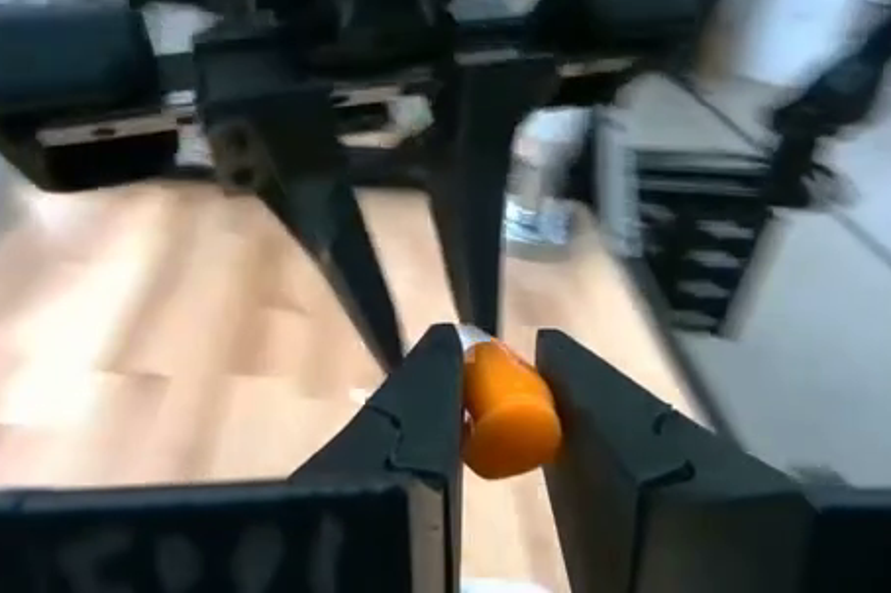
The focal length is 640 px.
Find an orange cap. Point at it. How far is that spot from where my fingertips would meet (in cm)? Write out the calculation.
Where the fingertips would meet: at (508, 356), depth ≈ 11.0 cm
Orange cap: at (501, 411), depth ≈ 8.5 cm
Forward = object depth - fingertip depth = 8.5 - 11.0 = -2.5 cm
Right of the fingertips ≈ -0.3 cm
Down from the fingertips ≈ 0.3 cm
Distance = √(forward² + right² + down²) = √((-2.5)² + (-0.3)² + 0.3²) = 2.5 cm
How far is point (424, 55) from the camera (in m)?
0.176
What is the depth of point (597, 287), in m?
0.554
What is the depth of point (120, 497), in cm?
3.6
